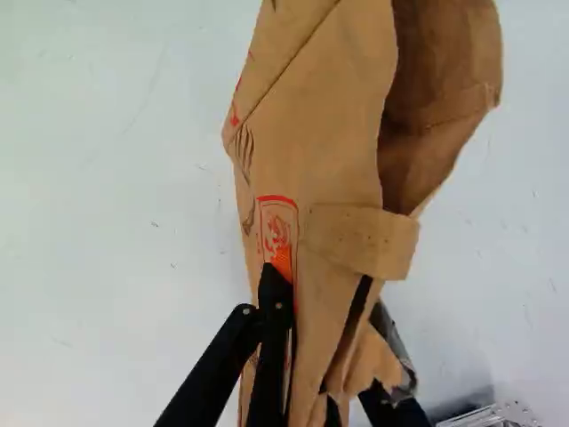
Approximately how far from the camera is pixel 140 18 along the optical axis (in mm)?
381

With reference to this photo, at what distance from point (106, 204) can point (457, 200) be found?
719 millimetres

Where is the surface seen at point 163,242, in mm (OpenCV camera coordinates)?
(-275, 42, 450)

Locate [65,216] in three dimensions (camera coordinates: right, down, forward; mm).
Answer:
(-490, -13, 447)

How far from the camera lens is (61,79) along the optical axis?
402 mm

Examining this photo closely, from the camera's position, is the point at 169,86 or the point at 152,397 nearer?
the point at 169,86

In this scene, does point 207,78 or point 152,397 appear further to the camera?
point 152,397

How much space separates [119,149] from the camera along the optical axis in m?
0.421

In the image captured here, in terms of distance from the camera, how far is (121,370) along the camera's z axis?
0.506m

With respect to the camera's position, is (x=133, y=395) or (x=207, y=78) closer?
(x=207, y=78)

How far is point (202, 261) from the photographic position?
0.454 m

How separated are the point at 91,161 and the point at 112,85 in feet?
0.510

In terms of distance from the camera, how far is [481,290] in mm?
446

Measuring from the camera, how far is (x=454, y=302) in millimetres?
452

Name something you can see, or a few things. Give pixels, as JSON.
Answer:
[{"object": "bag", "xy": [339, 159]}]

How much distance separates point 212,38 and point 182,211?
329mm

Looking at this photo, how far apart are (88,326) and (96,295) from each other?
89 millimetres

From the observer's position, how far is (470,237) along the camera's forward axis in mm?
429
